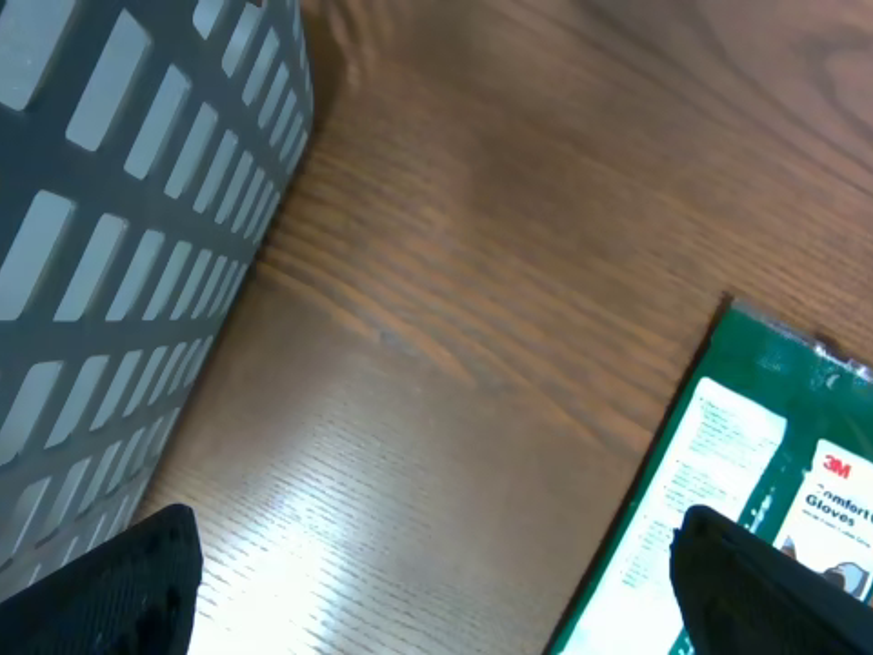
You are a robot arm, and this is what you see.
Robot, how far forward along the tool axis is the grey basket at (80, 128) from your fingertips, in mm? Digits only. -> 44
The grey basket - right of the hand or not? -> no
quick one: wrist camera frame, up or down for the fingers to point at the grey basket -> up
